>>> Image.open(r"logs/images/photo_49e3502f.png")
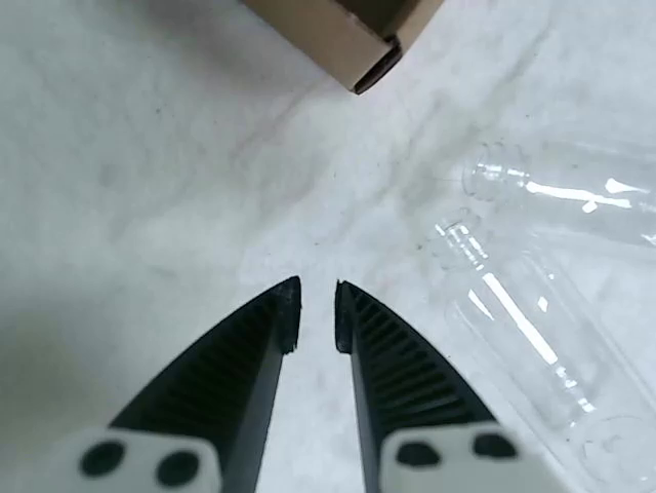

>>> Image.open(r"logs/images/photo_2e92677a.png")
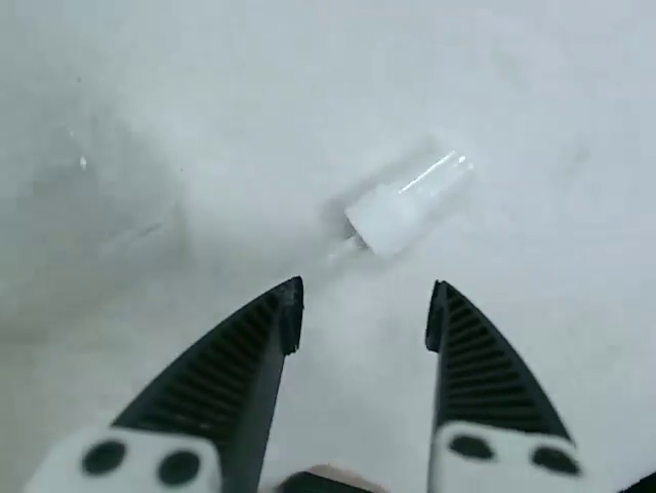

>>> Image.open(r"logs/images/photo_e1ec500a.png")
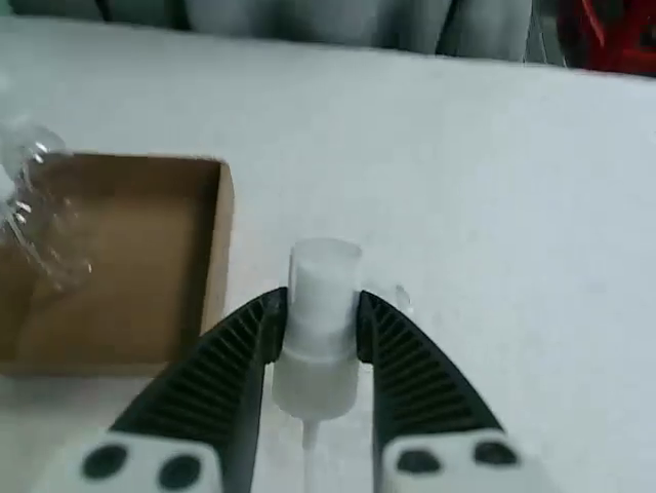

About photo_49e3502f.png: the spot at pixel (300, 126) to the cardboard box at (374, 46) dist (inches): 2
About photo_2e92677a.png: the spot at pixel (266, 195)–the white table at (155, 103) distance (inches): 2
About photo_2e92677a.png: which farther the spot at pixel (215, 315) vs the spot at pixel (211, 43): spot at pixel (215, 315)
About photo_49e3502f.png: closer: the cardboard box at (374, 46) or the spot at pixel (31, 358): cardboard box at (374, 46)
